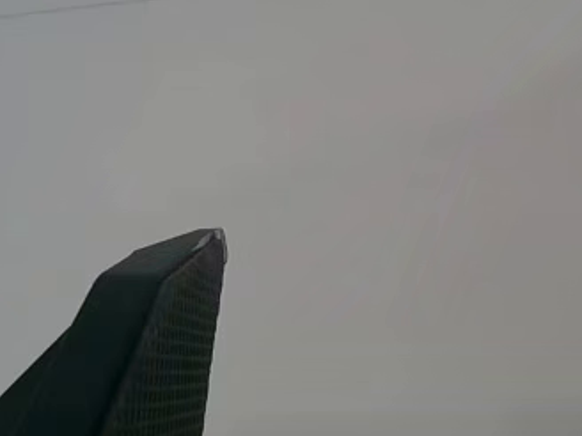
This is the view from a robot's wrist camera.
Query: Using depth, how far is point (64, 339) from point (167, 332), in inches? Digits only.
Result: 0.4
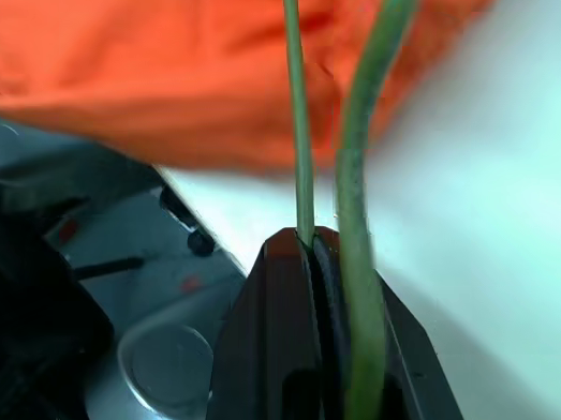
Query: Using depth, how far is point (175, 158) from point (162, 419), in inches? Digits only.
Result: 7.1
